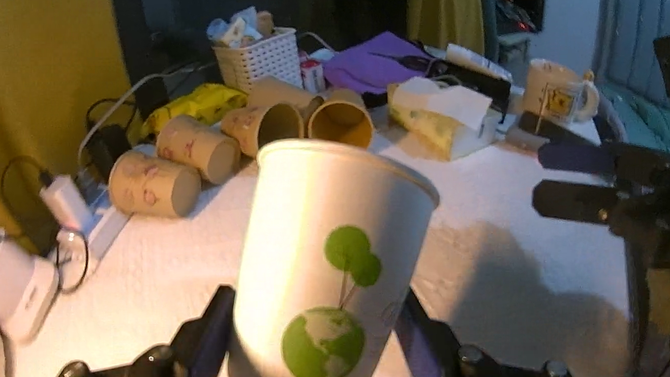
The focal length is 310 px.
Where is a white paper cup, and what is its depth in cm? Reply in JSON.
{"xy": [338, 218], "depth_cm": 8.4}
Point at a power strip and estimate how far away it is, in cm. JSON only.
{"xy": [110, 220], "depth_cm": 28.7}
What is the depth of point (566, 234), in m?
0.23
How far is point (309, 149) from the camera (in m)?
0.09
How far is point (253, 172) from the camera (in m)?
0.35
